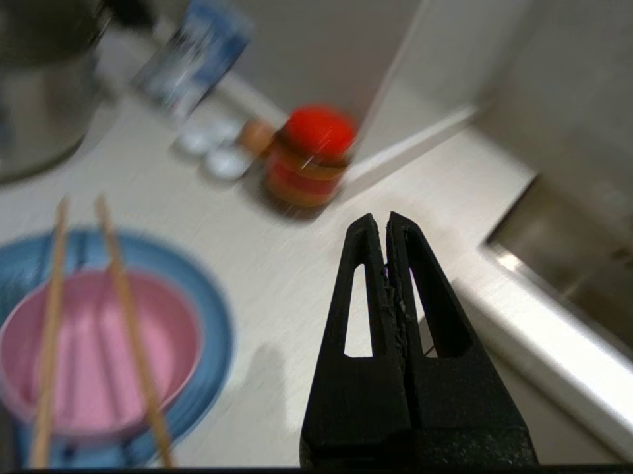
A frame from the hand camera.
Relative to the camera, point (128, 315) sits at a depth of 29.6 centimeters.
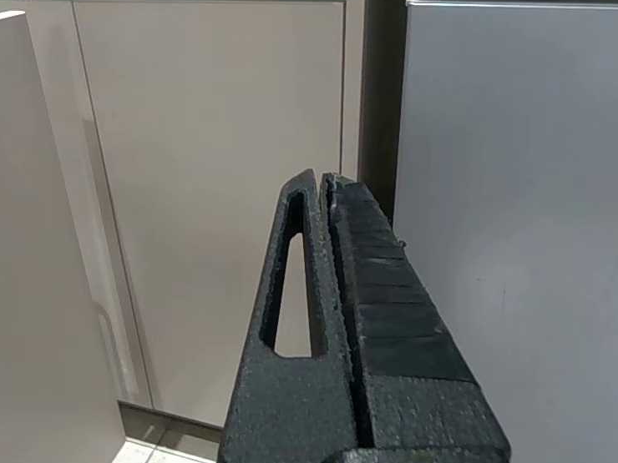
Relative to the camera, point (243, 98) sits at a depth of 58.8 centimeters.
